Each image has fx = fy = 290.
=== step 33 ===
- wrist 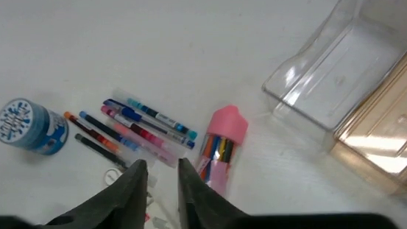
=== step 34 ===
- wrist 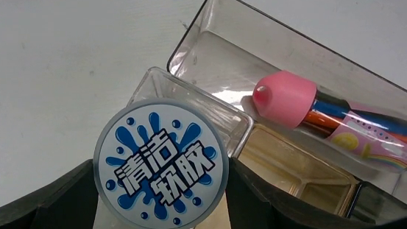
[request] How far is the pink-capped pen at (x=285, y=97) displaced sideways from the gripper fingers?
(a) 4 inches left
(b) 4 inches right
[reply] b
